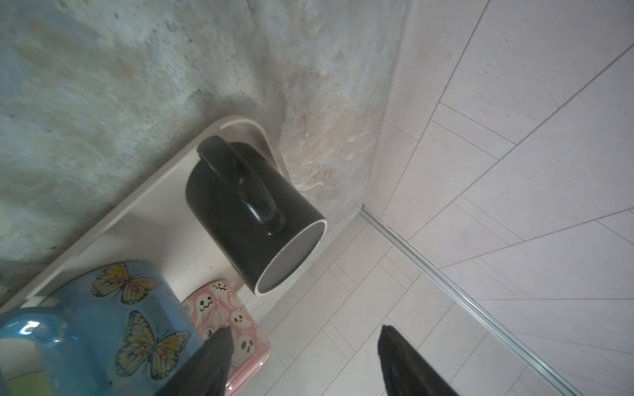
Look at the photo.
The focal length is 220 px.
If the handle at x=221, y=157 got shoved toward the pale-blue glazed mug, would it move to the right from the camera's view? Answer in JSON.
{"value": "no"}
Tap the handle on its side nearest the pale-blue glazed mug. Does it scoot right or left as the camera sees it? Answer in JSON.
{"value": "right"}
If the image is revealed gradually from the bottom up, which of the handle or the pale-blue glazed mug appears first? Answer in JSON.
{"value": "the pale-blue glazed mug"}
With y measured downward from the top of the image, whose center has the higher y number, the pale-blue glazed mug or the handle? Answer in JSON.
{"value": "the pale-blue glazed mug"}
